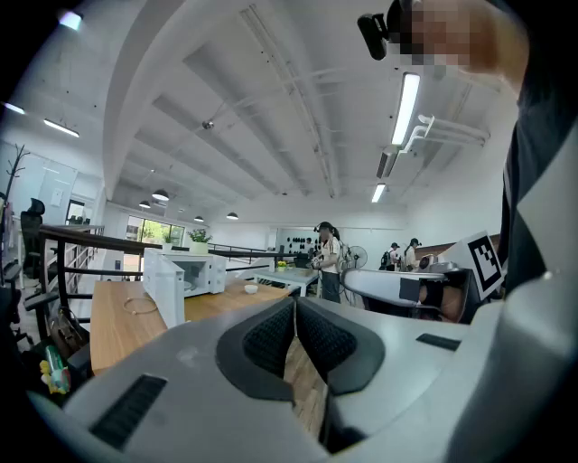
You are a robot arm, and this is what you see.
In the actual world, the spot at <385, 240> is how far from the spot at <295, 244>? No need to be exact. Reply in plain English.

I'd say 366 centimeters.

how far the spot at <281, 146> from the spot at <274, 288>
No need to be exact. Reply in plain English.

It comes to 328 centimeters.

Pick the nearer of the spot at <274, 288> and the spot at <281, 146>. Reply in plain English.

The spot at <274, 288>, it seems.

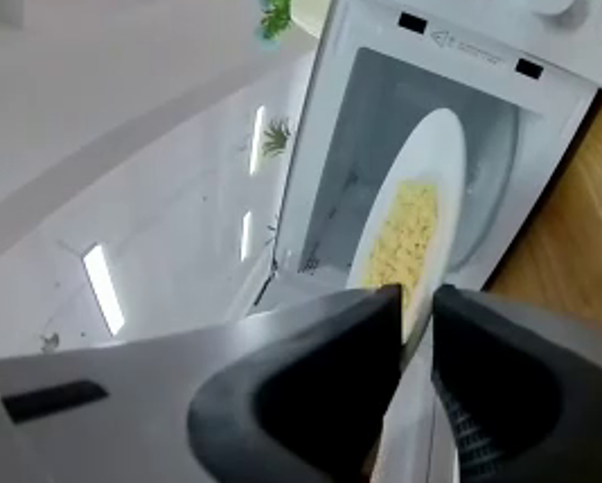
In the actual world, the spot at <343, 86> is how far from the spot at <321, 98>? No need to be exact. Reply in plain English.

I'd say 2 centimeters.

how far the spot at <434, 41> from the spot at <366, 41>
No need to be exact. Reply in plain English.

It comes to 6 centimeters.

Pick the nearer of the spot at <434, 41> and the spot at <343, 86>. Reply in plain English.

The spot at <434, 41>, it seems.

